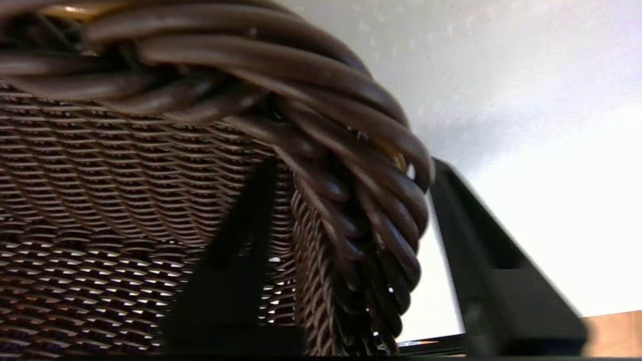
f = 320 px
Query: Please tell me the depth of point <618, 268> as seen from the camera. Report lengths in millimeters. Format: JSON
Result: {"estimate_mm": 279}
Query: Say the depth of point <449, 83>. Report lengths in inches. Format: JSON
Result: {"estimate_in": 7.8}
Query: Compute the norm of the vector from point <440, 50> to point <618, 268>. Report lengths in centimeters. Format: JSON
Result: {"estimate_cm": 25.8}
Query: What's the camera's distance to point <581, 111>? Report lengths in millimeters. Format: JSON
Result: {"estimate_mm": 200}
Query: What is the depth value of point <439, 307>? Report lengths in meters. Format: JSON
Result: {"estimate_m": 0.306}
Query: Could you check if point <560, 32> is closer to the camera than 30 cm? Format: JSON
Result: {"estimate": true}
